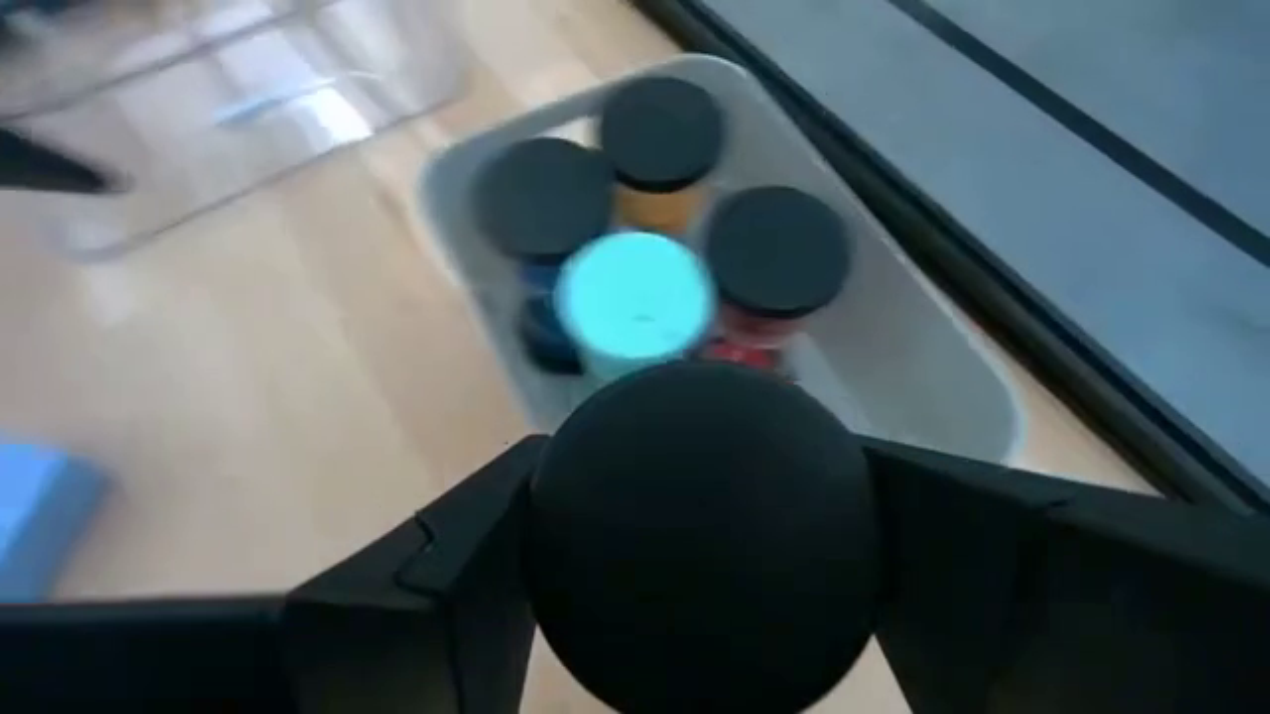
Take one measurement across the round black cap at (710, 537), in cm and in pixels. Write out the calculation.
Actual size ≈ 4.4 cm
Edge pixels: (526, 535), (878, 540)
Apparent size = √((878 − 526)² + (540 − 535)²) = 352 px
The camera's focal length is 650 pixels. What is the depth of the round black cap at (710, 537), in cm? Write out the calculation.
Depth = focal length × actual size / apparent size = 650 × 4.4 / 352 = 8.1 cm
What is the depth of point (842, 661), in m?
0.077
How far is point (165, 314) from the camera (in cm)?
30.5
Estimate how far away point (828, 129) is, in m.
0.328
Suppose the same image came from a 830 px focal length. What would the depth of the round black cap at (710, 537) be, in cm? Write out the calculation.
Depth = focal length × actual size / apparent size = 830 × 4.4 / 352 = 10.4 cm
